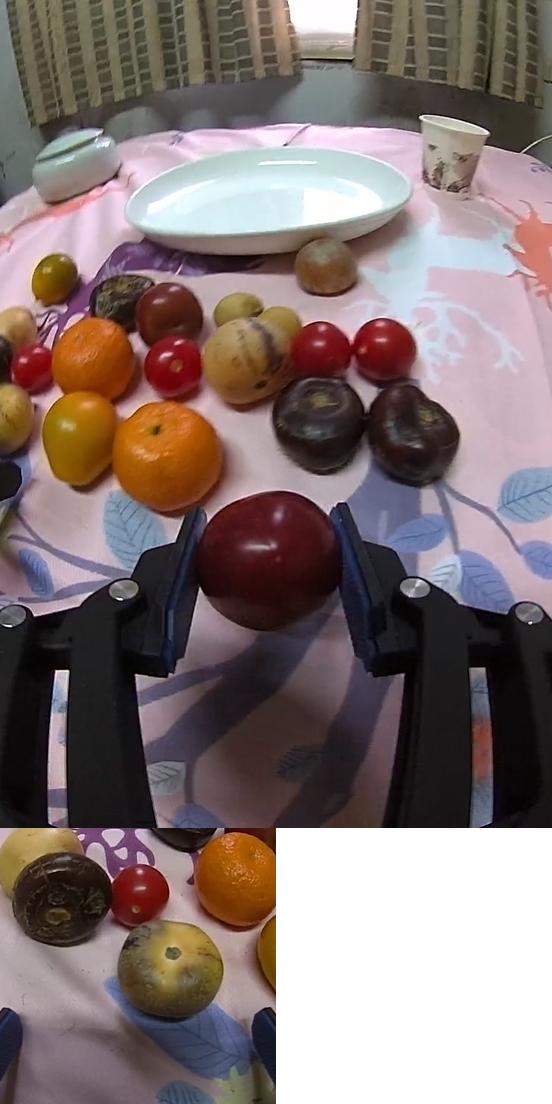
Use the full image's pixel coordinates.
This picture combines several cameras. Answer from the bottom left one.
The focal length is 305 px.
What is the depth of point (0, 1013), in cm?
10.3
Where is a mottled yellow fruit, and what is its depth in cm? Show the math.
Position in the image: (171, 976)
Edges: (117, 963), (223, 976)
Apparent size = sqrt((223 - 117)**2 + (976 - 963)**2) = 107 px
Actual size ~ 4.0 cm
Distance from the camera = focal length * actual size / apparent size = 305 * 4.0 / 107 = 11.4 cm
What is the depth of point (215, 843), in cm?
13.8
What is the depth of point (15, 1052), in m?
0.10
